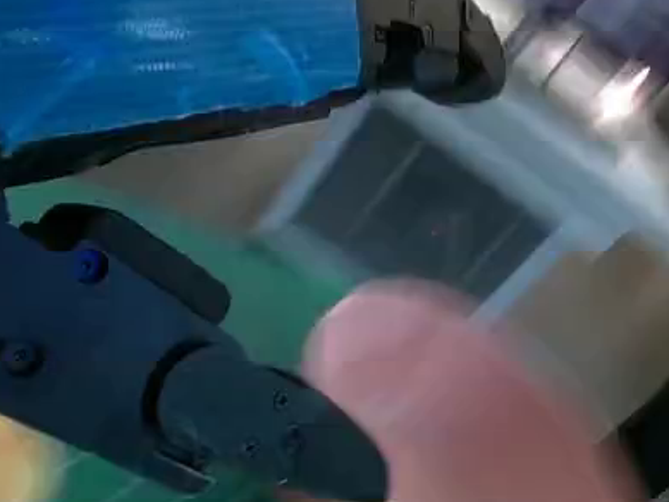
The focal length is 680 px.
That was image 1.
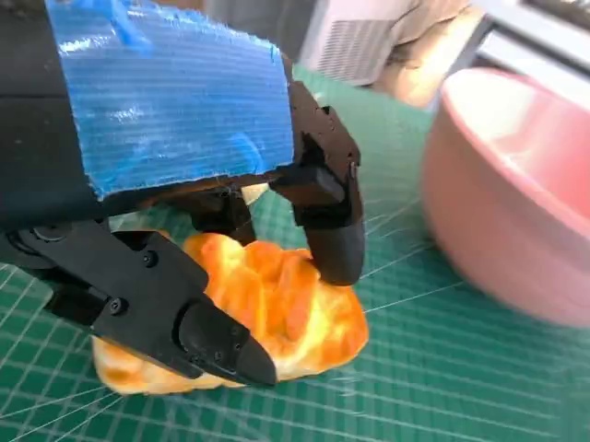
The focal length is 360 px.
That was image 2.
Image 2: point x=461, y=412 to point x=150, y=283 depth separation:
3.9 inches
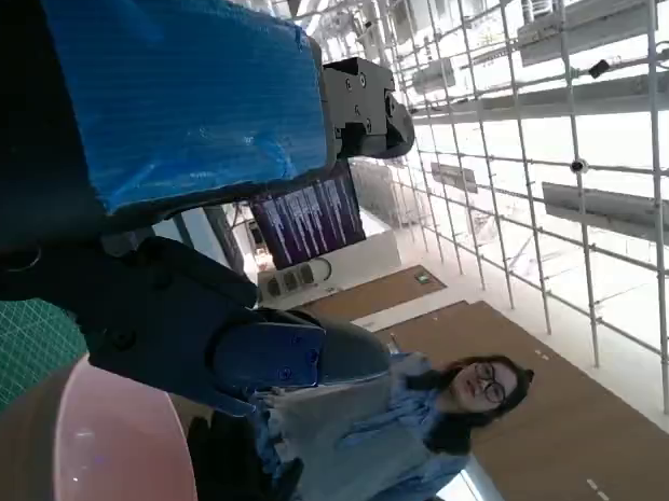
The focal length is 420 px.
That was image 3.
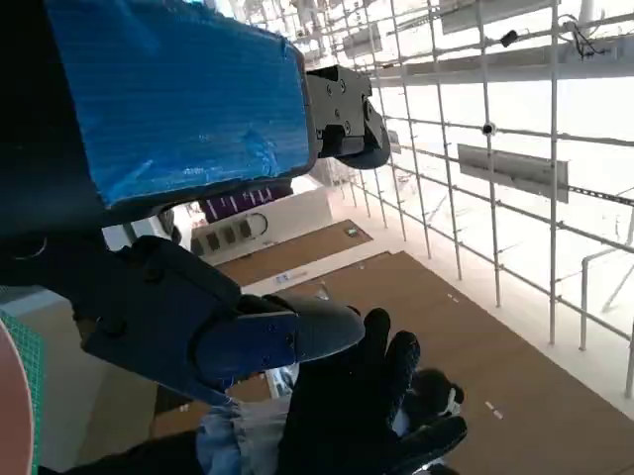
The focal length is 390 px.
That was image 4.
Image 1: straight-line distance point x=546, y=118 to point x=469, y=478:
38.9 inches
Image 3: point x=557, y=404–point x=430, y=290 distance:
82.3 inches
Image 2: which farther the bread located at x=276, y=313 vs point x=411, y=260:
Point x=411, y=260
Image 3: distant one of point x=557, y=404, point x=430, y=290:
Point x=430, y=290
